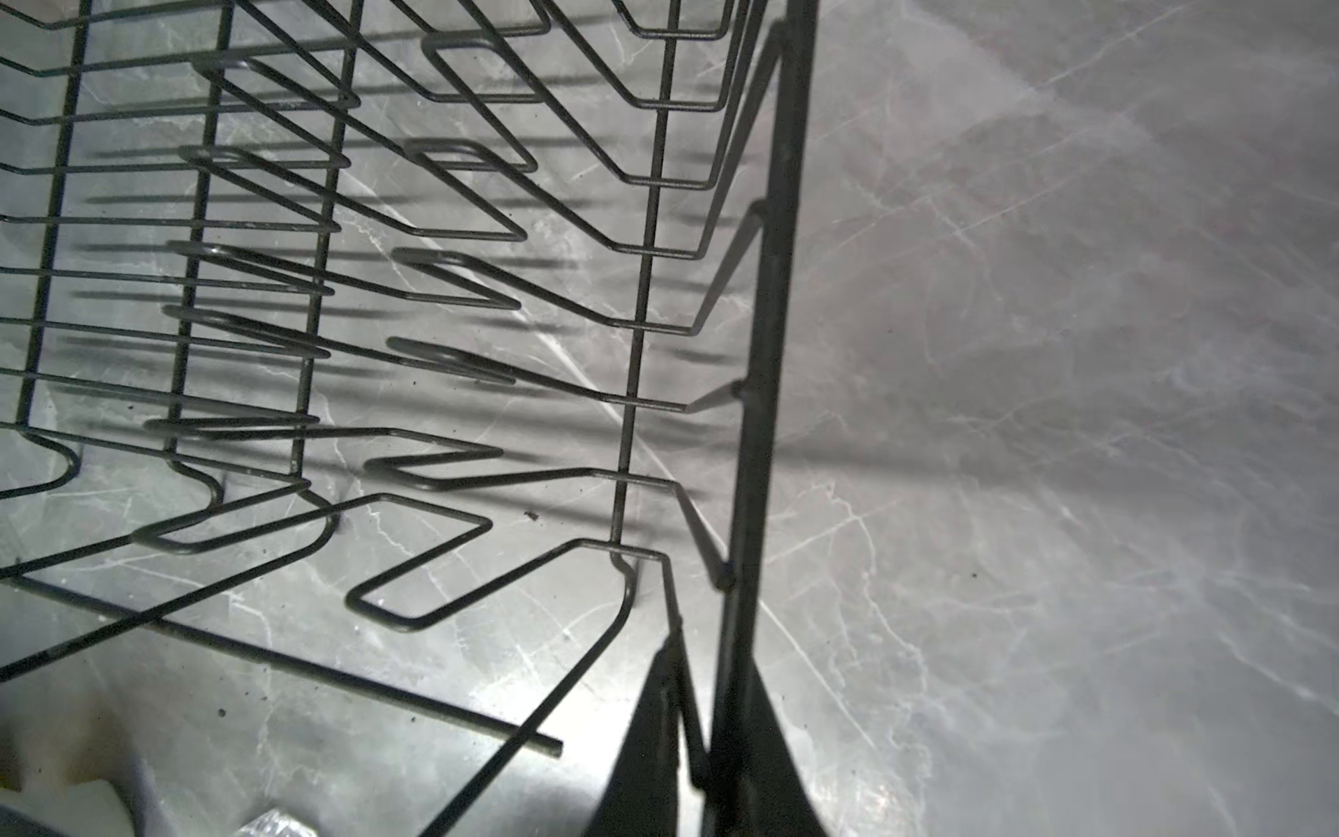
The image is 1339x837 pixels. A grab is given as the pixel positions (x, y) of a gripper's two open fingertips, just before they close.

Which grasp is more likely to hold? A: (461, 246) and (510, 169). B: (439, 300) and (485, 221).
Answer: A

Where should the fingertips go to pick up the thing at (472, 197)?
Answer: [[471, 236], [504, 181]]

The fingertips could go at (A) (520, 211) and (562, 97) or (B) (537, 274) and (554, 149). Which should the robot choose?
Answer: B

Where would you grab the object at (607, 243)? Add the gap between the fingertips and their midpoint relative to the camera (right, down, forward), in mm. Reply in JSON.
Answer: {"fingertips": [[534, 258], [577, 163]], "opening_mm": 42, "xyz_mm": [-61, -77, 200]}

